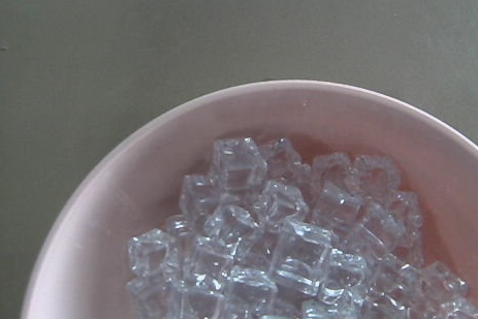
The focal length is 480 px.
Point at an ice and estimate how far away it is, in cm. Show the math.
Location: (300, 256)
Endpoints: (291, 286), (311, 225)
Size in the image = √((311 − 291)² + (286 − 225)²) = 64 px
Physical size ≈ 2.9 cm
Depth = focal length × physical size ÷ size in the image = 480 × 2.9 ÷ 64 = 21.8 cm
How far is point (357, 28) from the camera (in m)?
0.284
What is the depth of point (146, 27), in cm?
29.3
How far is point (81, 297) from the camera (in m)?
0.205
